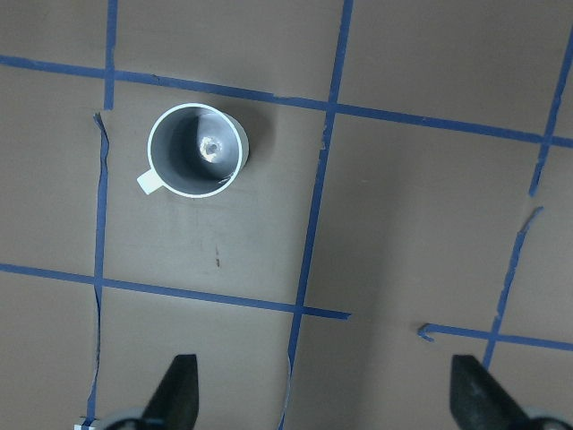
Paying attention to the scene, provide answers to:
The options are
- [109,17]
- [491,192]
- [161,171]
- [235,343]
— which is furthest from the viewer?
[235,343]

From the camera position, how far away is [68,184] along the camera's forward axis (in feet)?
1.540

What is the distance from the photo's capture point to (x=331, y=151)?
18.09 inches

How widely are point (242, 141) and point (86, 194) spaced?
0.204 meters

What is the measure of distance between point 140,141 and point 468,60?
0.366 metres

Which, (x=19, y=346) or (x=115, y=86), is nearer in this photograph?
(x=115, y=86)

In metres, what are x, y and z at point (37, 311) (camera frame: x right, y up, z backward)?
(-0.309, -0.118, -0.503)

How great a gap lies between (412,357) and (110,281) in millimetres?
380

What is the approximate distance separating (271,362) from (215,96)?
325 millimetres

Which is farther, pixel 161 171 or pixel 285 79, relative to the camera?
pixel 285 79

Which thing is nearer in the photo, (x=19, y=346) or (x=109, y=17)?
(x=109, y=17)

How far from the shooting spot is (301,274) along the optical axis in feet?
1.611

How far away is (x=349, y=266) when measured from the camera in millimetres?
489

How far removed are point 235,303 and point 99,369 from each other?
0.641 feet

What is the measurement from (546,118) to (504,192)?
0.293 feet

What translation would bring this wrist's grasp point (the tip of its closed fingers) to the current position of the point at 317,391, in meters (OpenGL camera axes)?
(0.022, -0.167, -0.365)

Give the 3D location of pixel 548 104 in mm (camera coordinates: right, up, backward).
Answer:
(279, 119, -446)

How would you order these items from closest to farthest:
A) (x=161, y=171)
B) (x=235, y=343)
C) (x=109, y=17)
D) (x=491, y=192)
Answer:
1. (x=161, y=171)
2. (x=109, y=17)
3. (x=491, y=192)
4. (x=235, y=343)

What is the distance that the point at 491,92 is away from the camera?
44.4 cm

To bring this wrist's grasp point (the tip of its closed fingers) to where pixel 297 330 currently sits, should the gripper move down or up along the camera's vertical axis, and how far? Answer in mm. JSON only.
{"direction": "down", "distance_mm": 83}

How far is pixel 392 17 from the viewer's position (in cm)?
42.9

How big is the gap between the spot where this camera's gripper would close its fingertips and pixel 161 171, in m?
0.285

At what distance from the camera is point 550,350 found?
0.511m

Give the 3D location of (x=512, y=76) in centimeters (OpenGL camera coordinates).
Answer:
(23.7, 14.7, -44.0)

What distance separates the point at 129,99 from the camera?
44.9 centimetres

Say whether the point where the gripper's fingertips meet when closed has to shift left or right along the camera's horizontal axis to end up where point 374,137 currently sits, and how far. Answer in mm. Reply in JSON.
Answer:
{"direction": "right", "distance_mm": 81}

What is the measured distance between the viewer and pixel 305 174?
46.5 centimetres
